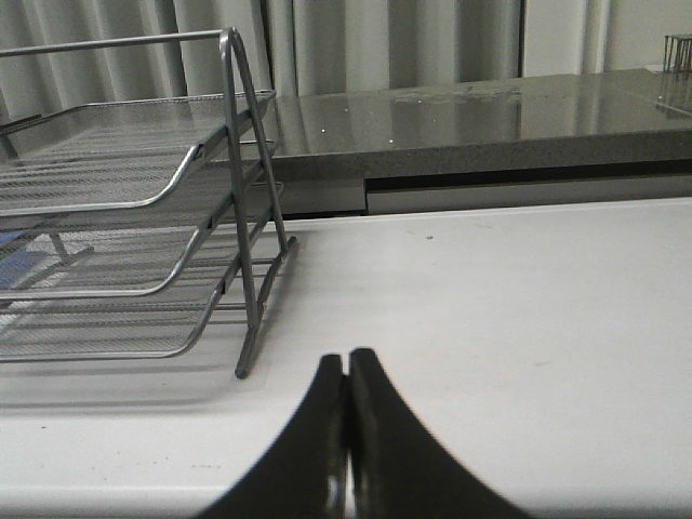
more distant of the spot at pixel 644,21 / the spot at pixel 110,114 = spot at pixel 644,21
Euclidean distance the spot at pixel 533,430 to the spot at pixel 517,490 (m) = 0.05
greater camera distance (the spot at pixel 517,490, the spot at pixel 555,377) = spot at pixel 555,377
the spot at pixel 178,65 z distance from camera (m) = 1.25
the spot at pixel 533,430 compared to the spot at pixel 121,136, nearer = spot at pixel 533,430
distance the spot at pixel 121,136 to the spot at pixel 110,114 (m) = 0.09
